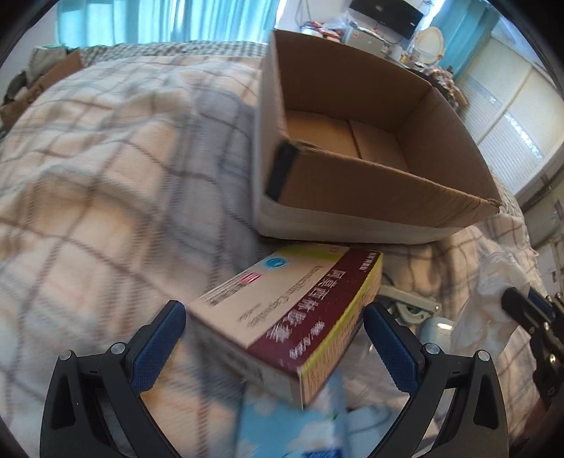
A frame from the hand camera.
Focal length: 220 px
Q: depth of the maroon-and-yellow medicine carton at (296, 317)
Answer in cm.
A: 8.5 cm
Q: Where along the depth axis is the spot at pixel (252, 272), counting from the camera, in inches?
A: 4.9 in
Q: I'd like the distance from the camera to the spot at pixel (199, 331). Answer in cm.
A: 9.7 cm
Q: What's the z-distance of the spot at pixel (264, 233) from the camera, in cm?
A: 15.1 cm
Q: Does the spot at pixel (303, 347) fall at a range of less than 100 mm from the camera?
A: yes
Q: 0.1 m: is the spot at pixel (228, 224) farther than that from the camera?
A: yes
